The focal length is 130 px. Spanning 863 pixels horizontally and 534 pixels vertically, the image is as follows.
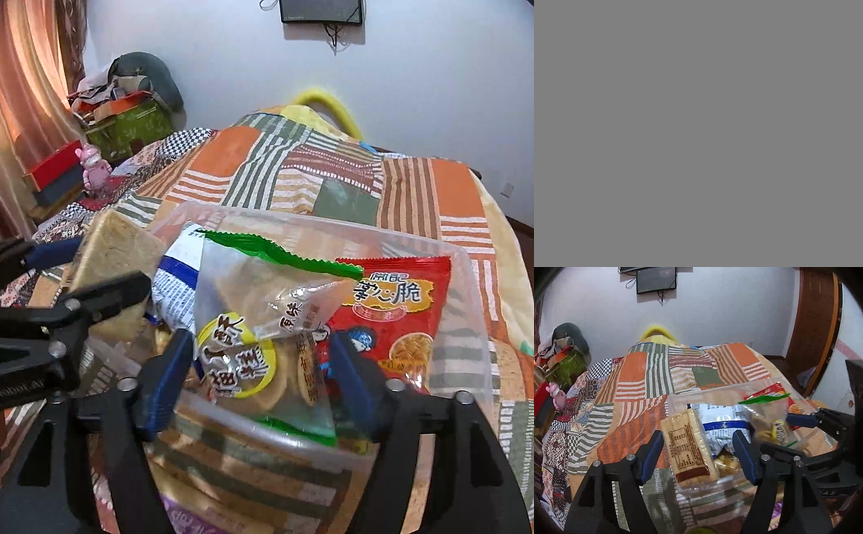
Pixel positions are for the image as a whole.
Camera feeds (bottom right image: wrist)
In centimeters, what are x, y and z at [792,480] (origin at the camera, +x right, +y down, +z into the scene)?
(5.9, 5.1, 5.0)

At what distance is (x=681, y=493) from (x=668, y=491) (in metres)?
0.020

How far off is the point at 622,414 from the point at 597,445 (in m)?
0.158

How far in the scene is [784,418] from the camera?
0.434 ft

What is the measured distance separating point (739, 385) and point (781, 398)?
20.5cm

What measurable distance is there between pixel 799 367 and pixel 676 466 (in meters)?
2.267

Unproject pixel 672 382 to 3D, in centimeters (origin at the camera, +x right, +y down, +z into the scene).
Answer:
(-9.5, -6.2, 43.5)

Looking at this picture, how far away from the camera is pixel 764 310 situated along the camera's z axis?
1247mm

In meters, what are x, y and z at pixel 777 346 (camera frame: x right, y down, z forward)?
(1.350, -0.923, 1.734)

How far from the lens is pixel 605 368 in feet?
2.163

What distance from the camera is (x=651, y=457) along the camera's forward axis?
8.0 centimetres

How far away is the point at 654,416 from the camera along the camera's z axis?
0.856ft

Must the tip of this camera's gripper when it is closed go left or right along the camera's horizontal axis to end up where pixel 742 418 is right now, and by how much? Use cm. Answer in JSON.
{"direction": "right", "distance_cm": 5.5}

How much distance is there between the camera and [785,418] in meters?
0.133

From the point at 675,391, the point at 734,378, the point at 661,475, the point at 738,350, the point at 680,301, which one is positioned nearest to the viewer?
the point at 661,475

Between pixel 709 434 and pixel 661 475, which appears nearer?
pixel 709 434

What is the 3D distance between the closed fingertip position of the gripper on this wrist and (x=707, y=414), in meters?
0.037

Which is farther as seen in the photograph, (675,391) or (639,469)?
(675,391)

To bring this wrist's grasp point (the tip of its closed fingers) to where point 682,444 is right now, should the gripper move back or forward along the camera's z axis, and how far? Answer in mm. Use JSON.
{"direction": "back", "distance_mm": 25}

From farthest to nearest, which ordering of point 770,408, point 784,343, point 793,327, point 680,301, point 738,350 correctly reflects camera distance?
point 784,343 > point 793,327 > point 680,301 > point 738,350 > point 770,408

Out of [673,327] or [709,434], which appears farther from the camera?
[673,327]

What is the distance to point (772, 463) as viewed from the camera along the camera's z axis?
65 millimetres

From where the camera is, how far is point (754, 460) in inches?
2.91

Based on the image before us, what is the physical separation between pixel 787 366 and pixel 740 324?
44.98 inches

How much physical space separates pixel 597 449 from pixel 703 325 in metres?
1.484

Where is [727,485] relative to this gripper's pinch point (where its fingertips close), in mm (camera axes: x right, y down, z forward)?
(43, 93, 23)

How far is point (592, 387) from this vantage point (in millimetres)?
612
